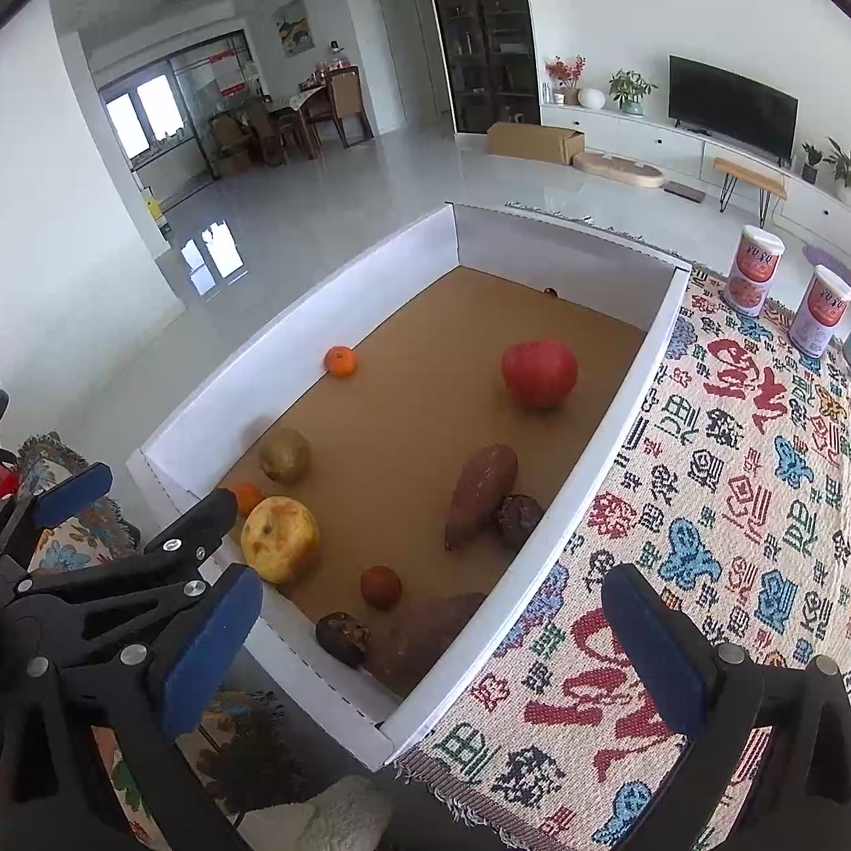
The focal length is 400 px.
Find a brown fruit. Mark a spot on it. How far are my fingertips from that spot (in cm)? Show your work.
Where the fingertips would meet: at (432, 561), depth ≈ 12.9 cm
Brown fruit: at (489, 470), depth ≈ 27.5 cm
Ahead = object depth - fingertip depth = 27.5 - 12.9 = 14.6 cm
Right of the fingertips ≈ 4.1 cm
Down from the fingertips ≈ -2.3 cm
Distance = √(ahead² + right² + down²) = √(14.6² + 4.1² + (-2.3)²) = 15.3 cm
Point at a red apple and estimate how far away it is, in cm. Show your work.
Pixel: (541, 370)
Edge pixels: (503, 377), (577, 372)
Span in pixels = √((577 - 503)² + (377 - 372)²) = 74 px
True span ≈ 6.2 cm
Distance = focal length × true span / span in pixels = 400 × 6.2 / 74 = 33.5 cm
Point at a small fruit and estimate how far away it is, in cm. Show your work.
Pixel: (381, 586)
Edge pixels: (360, 587), (401, 587)
Span in pixels = 401 - 360 = 41 px
True span ≈ 2.9 cm
Distance = focal length × true span / span in pixels = 400 × 2.9 / 41 = 28.3 cm
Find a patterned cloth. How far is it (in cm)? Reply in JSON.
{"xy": [766, 495], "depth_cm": 26.2}
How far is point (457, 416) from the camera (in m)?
0.35
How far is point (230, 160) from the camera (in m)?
3.19
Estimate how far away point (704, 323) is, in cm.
38.5
